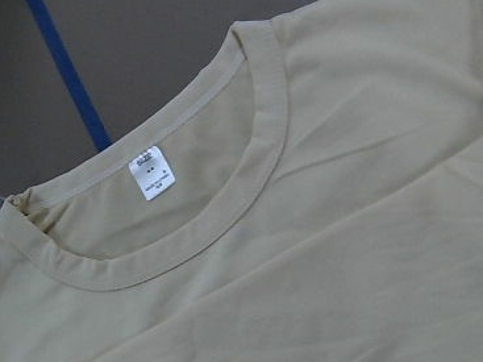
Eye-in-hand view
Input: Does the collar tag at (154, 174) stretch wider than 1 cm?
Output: Yes
